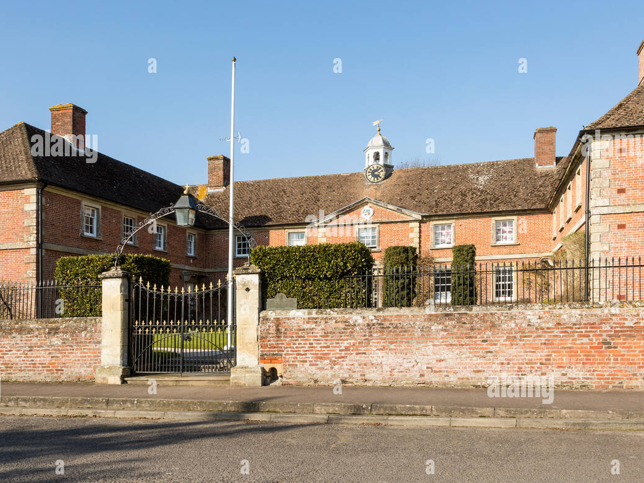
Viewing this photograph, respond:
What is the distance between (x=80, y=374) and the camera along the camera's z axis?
13.4 m

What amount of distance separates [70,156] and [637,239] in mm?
23439

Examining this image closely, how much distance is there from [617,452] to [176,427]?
19.6 ft

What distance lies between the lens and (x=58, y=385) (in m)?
13.1

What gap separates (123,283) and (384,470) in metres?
8.87

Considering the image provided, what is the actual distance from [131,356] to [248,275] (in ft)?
11.1

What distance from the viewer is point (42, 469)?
6.19 meters

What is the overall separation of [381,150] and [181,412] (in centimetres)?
2836

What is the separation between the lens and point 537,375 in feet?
36.2

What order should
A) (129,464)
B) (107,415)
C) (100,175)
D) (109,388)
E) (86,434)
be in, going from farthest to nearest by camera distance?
(100,175) → (109,388) → (107,415) → (86,434) → (129,464)

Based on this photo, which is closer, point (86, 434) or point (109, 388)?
point (86, 434)

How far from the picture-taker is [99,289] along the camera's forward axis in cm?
1751

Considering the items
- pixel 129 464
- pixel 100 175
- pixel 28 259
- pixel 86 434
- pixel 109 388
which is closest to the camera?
pixel 129 464

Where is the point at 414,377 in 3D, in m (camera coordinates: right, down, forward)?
(1.79, 2.61, 11.58)

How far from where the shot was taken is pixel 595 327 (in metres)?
10.8

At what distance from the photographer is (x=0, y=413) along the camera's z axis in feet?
35.1

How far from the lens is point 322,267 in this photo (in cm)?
1848

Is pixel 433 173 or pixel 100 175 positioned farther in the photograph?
pixel 433 173

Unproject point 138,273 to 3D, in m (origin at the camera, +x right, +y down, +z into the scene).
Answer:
(-5.77, 1.02, 19.19)

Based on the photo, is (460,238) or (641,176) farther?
(460,238)

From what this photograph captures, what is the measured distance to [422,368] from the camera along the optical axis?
11553mm

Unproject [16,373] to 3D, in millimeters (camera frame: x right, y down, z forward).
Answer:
(-6942, 3014, 13907)

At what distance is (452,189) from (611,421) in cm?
2523
